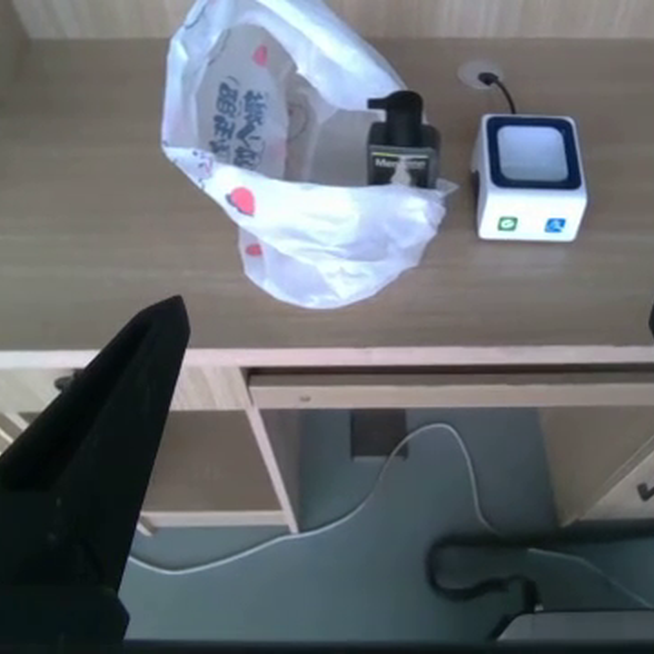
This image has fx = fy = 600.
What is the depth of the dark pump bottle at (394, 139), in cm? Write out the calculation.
True size ≈ 6.0 cm
Opposite edges: (369, 139), (438, 139)
Size in the image = 438 - 369 = 69 px
Distance = focal length * true size / size in the image = 600 * 6.0 / 69 = 52.2 cm
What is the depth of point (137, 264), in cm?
57.1
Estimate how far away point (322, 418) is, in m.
1.268
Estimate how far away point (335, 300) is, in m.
0.509
